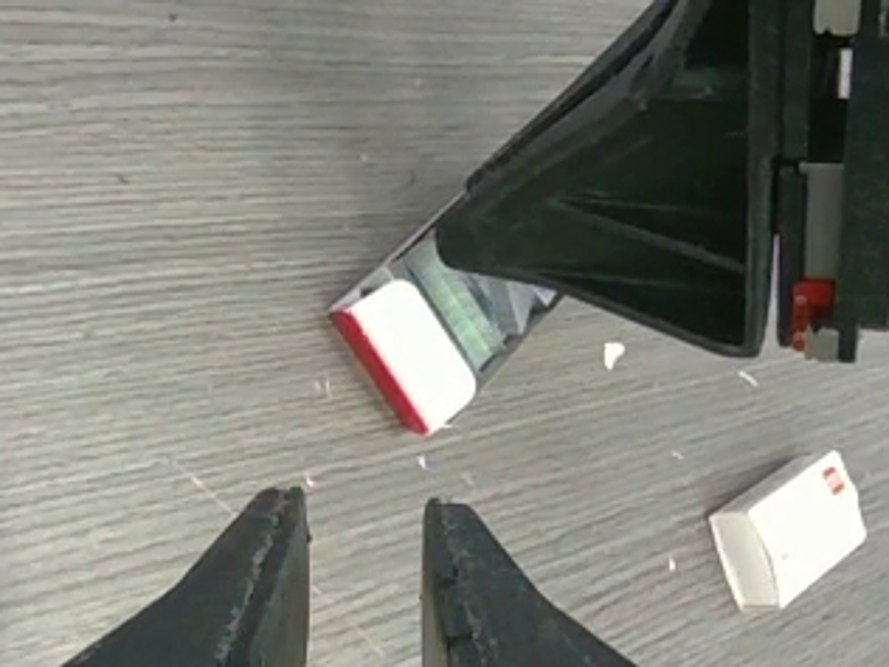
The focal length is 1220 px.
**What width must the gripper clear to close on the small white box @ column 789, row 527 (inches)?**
1.3

